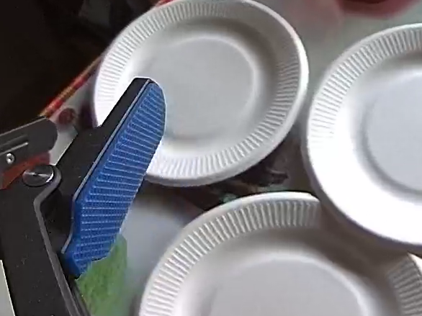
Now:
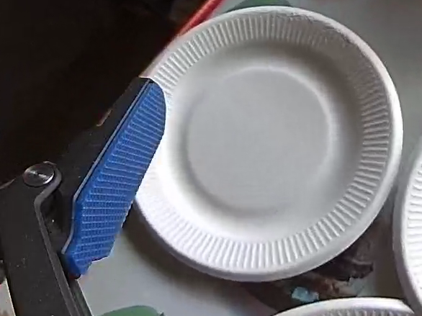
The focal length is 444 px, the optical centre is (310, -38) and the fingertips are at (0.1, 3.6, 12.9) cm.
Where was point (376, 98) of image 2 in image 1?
[290, 57]
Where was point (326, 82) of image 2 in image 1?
[253, 47]
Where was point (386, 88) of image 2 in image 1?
[296, 46]
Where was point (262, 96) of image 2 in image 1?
[202, 57]
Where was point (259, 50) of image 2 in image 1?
[202, 25]
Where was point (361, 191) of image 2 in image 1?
[275, 119]
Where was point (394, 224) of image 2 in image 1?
[302, 143]
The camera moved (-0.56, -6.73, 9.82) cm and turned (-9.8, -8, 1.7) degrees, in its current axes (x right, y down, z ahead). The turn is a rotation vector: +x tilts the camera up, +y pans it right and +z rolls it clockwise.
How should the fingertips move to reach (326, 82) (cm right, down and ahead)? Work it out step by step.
Same point in image 1: (253, 47)
Lens distortion: small
With the camera's turn undone = (253, 47) rotated by (9.8, 8, -1.7) degrees = (317, -30)
Shift in y = -30 − 82 = -112 px
Pixels from centre = -30 − (-38) = 8 px
Depth = (focal length × move down − pixels from centre × move ahead) / shift = (444 × (-6.73) − 8 × 9.82) / (-112) = (-2988.12 − 78.56) / (-112) = -3066.68 / (-112) = 27.4 cm
Right of the camera ≈ 1.0 cm
Down from the camera ≈ 7.6 cm
From the fingertips = (right, down, depth) − fingertips = (1.0, 7.6, 27.4) − (0.1, 3.6, 12.9) = (0.9, 4.0, 14.5) cm
Between the fingers? no
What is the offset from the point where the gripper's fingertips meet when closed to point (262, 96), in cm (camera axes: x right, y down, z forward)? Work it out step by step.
Same point in image 1: (202, 57)
Lens distortion: small
With the camera's turn undone = (202, 57) rotated by (9.8, 8, -1.7) degrees = (269, -20)
Shift in y = -20 − 96 = -116 px
Pixels from centre = -20 − (-38) = 18 px
Depth = (focal length × move down − pixels from centre × move ahead) / shift = (444 × (-6.73) − 18 × 9.82) / (-116) = (-2988.12 − 176.76) / (-116) = -3164.88 / (-116) = 27.3 cm
Right of the camera ≈ -3.0 cm
Down from the camera ≈ 8.5 cm
From the fingertips = (right, down, depth) − fingertips = (-3.0, 8.5, 27.3) − (0.1, 3.6, 12.9) = (-3.1, 4.9, 14.4) cm
Between the fingers? no
